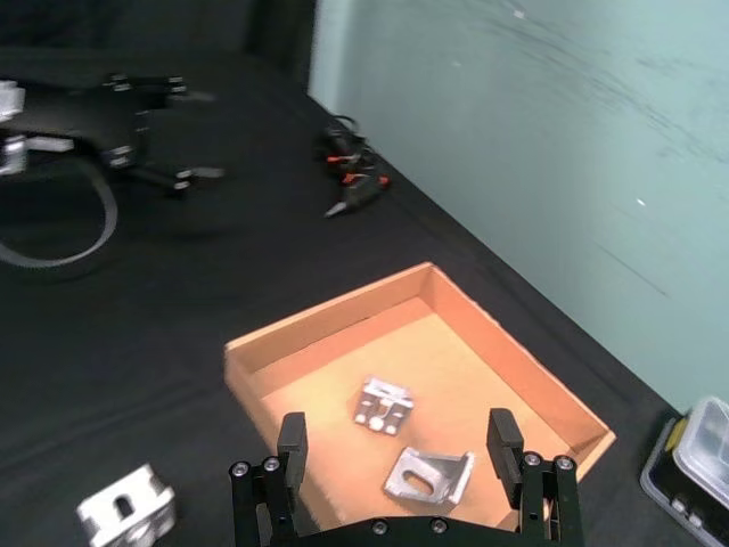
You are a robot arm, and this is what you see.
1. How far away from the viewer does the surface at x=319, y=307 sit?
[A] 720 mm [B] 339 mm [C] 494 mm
B
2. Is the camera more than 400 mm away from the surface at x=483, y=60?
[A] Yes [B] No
A
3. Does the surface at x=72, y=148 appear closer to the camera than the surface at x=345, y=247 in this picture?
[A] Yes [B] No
A
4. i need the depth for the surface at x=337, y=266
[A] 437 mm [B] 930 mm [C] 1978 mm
A
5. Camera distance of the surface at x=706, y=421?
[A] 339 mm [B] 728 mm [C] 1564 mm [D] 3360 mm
A
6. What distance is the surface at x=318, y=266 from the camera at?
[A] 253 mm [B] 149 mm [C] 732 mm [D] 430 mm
D
